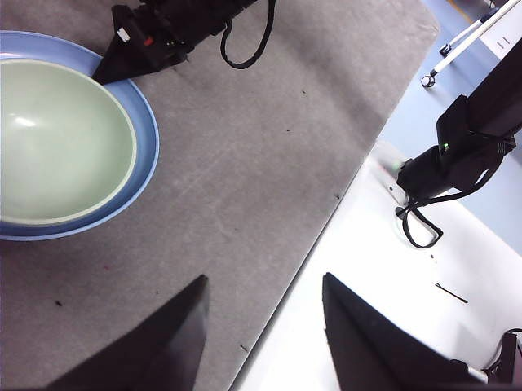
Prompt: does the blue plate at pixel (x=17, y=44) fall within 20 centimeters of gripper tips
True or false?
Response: false

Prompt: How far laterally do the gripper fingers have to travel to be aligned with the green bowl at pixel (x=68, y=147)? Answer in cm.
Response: left by 18.3 centimeters

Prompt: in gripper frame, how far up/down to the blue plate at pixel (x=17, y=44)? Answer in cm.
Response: up by 8.2 centimeters

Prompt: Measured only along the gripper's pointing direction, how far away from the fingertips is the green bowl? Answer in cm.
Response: 23.0 centimeters

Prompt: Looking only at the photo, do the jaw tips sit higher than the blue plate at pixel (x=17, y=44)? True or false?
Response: false

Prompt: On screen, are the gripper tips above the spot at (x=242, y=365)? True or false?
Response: true

